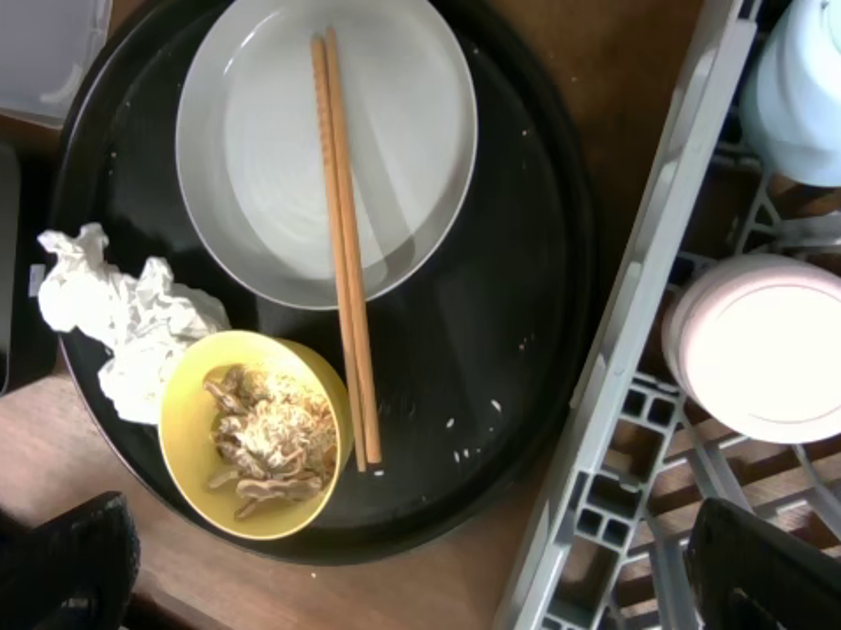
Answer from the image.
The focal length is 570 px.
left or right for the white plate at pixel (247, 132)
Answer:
Left
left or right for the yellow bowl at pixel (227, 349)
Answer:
Left
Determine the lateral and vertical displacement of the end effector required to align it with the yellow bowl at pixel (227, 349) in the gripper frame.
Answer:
10.5 centimeters to the left / 8.6 centimeters down
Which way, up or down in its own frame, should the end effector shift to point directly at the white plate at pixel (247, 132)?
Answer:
Up
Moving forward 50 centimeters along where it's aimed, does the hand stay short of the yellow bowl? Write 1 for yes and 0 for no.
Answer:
0
